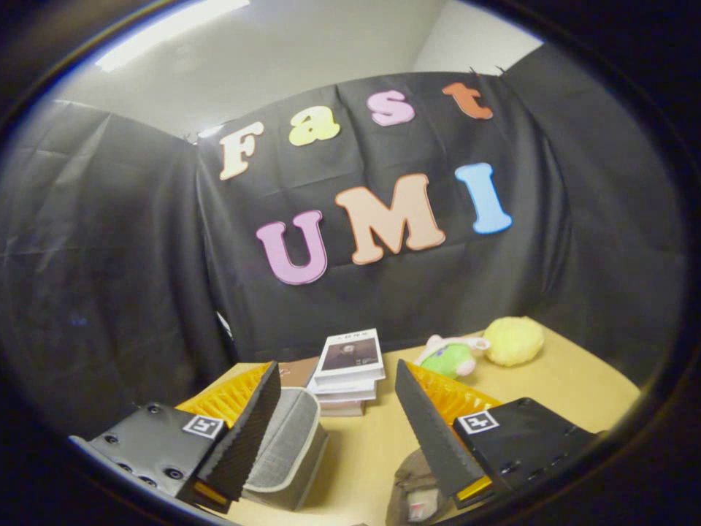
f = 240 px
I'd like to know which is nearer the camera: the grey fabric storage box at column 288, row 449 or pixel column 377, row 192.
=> The grey fabric storage box at column 288, row 449.
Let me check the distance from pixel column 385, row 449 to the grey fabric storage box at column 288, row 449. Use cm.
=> Roughly 21.3 cm in a straight line.
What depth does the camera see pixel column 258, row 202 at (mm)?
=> I'd estimate 1047 mm.
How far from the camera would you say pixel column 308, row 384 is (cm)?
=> It's 50.7 cm away.
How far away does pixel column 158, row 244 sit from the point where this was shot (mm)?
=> It's 769 mm away.
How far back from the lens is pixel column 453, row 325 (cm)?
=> Its depth is about 87.7 cm.
